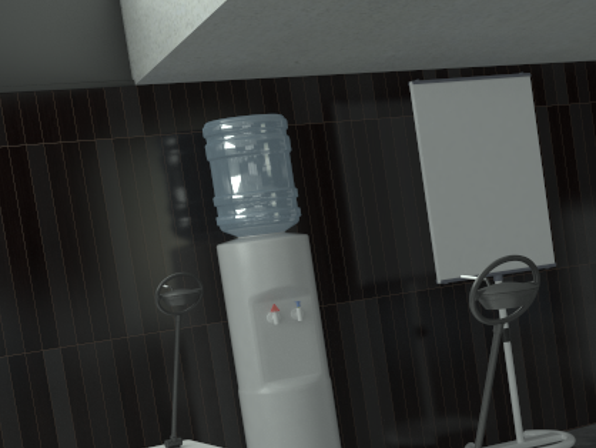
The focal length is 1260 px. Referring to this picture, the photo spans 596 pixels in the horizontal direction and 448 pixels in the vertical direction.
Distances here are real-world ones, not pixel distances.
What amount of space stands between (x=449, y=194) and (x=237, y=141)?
1.14m

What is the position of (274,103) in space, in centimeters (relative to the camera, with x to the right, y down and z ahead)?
(-11, -57, 605)

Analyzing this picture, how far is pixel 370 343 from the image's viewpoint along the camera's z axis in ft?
20.3

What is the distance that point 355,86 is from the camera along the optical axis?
627cm

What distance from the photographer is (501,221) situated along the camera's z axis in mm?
6116

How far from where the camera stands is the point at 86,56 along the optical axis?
5637 mm

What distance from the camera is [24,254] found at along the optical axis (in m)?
5.44

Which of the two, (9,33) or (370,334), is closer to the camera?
(9,33)

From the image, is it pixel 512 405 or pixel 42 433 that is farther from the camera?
pixel 512 405

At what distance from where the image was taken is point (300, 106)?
611 centimetres

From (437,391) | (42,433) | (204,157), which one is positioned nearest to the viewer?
(42,433)

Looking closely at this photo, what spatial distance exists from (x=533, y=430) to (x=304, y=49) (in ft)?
7.46

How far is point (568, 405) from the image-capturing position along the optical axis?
676 cm

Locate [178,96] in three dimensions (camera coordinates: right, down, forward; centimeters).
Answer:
(-54, -58, 583)

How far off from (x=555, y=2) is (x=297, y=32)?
1.20 metres

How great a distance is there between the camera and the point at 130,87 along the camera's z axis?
5.72m

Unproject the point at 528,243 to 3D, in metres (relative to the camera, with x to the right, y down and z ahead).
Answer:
(1.13, 0.09, 6.17)

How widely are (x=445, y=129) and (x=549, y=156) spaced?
1.01m

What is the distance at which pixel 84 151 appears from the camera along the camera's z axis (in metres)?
5.60

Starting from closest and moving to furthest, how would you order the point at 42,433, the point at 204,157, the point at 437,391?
the point at 42,433, the point at 204,157, the point at 437,391

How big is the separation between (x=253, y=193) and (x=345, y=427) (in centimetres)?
136

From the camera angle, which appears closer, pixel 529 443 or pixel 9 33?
pixel 9 33

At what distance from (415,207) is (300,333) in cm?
116
